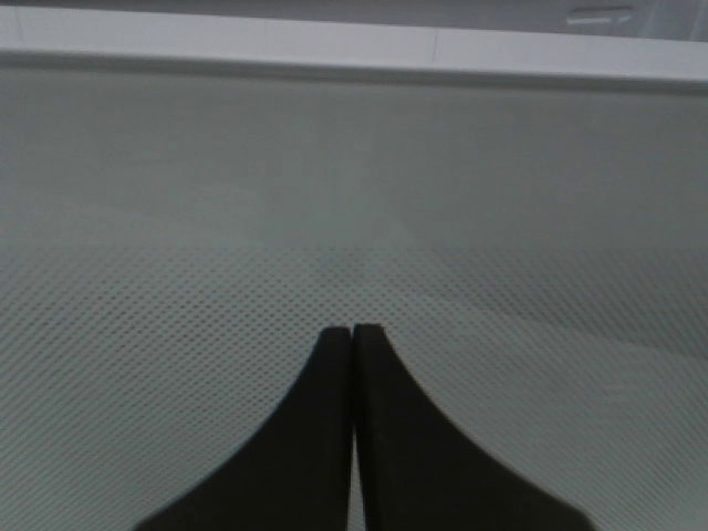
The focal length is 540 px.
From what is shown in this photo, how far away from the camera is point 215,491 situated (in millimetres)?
65

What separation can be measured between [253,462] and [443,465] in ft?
0.08

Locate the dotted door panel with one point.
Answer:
(354, 198)

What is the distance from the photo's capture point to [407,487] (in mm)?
64

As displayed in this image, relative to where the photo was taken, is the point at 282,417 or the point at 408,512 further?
the point at 282,417

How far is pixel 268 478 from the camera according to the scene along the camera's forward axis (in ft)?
0.22

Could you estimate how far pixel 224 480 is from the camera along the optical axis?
2.66 inches

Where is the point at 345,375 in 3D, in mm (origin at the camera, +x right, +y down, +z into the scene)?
(-1, 24, 97)

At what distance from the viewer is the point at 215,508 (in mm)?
61

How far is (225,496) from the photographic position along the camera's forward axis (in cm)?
6.3

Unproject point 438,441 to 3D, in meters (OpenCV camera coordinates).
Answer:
(0.012, 0.028, 0.076)

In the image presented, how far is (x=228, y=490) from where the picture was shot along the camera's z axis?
6.5 cm

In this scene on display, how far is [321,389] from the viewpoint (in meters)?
0.09

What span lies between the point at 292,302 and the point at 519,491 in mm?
157
